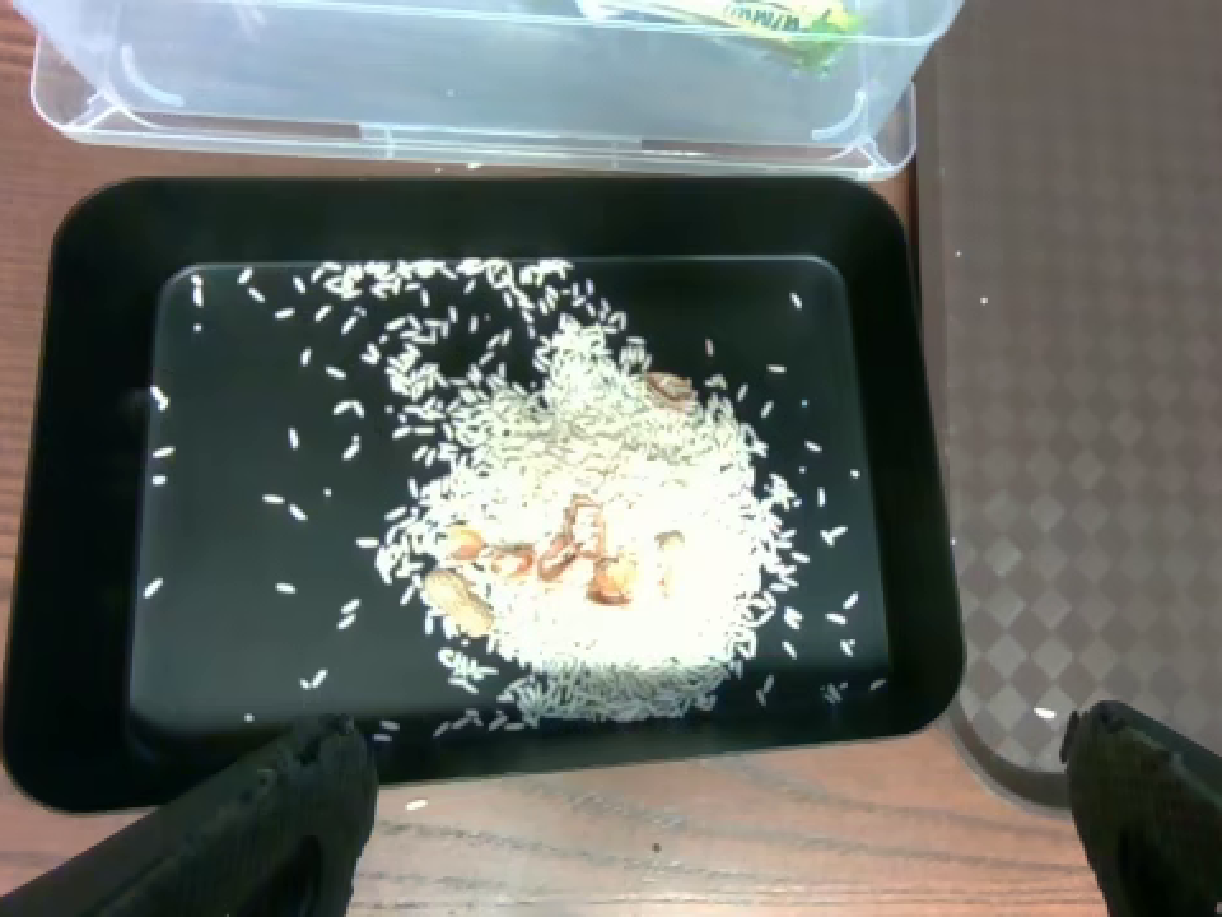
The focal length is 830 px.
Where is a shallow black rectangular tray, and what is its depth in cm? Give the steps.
Pixel: (136, 676)
Opposite edges: (27, 503), (930, 424)
Apparent size = √((930 − 27)² + (503 − 424)²) = 906 px
Physical size ≈ 28.2 cm
Distance = focal length × physical size / apparent size = 830 × 28.2 / 906 = 25.8 cm
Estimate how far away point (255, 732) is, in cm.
25.9
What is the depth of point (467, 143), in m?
0.310
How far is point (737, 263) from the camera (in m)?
0.317
